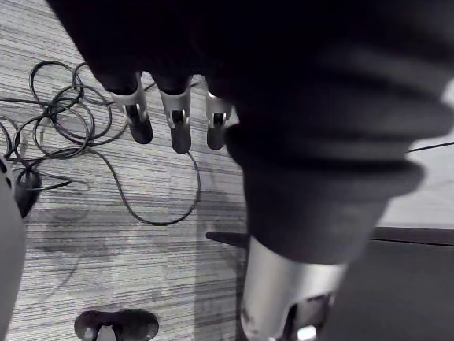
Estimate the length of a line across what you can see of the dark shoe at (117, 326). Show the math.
Actual size ≈ 18.9 cm
Endpoints: (75, 329), (158, 325)
Size in the image = √((158 - 75)² + (329 - 325)²) = 83 px
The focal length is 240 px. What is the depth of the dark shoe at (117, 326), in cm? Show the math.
Distance = focal length × actual size / size in the image = 240 × 18.9 / 83 = 54.7 cm
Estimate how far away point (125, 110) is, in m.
0.142
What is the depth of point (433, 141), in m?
0.611
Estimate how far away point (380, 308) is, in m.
0.271
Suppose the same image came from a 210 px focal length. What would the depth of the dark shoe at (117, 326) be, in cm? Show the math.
Distance = focal length × actual size / size in the image = 210 × 18.9 / 83 = 47.8 cm
